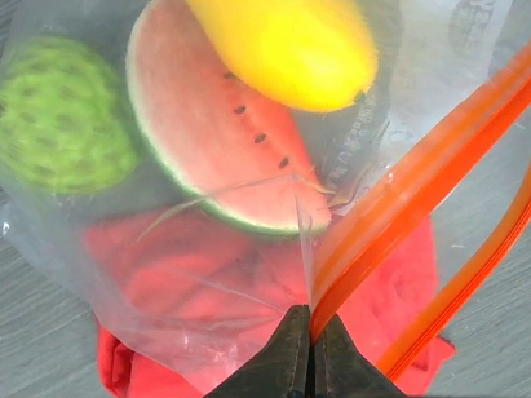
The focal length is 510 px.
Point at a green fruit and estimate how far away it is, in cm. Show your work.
Location: (56, 131)
Endpoints: (45, 189), (91, 51)
Apparent size = √((91 − 45)² + (189 − 51)²) = 145 px
True size ≈ 7.7 cm
Depth = focal length × true size ÷ apparent size = 510 × 7.7 ÷ 145 = 27.1 cm
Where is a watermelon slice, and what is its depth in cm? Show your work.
Location: (231, 146)
Endpoints: (130, 39), (311, 229)
Apparent size = √((311 − 130)² + (229 − 39)²) = 262 px
True size ≈ 13.9 cm
Depth = focal length × true size ÷ apparent size = 510 × 13.9 ÷ 262 = 27.1 cm
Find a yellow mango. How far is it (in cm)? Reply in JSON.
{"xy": [283, 21], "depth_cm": 23.5}
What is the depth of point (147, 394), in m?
0.290
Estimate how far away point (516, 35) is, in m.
0.323
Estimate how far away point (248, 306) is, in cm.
29.4
